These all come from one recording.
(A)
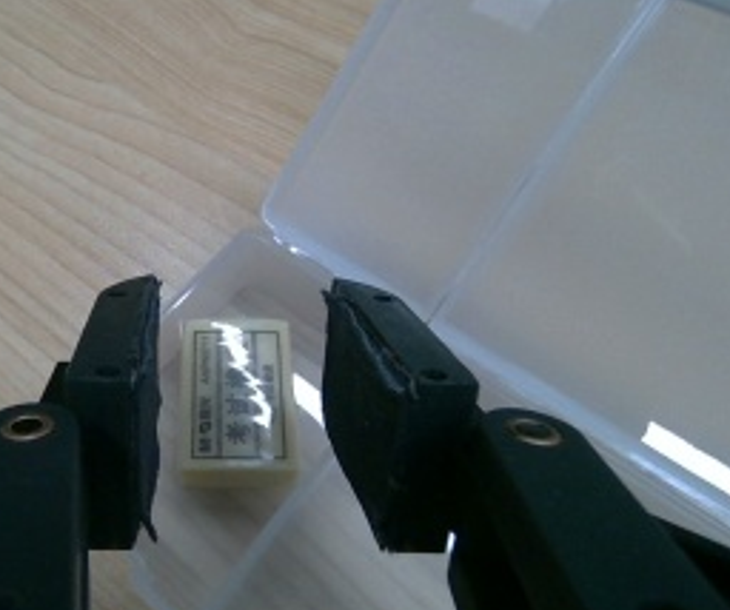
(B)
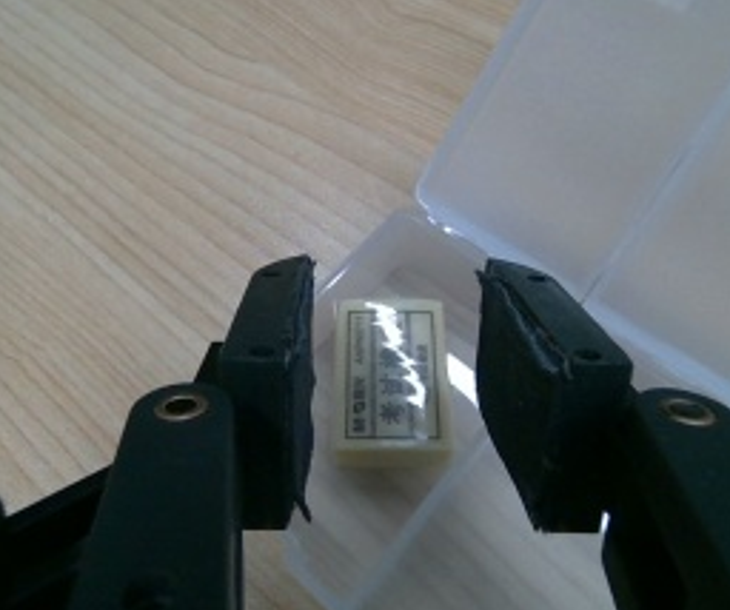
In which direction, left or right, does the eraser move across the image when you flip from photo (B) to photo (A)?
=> left
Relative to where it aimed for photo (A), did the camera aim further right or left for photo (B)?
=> left
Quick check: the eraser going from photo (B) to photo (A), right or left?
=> left
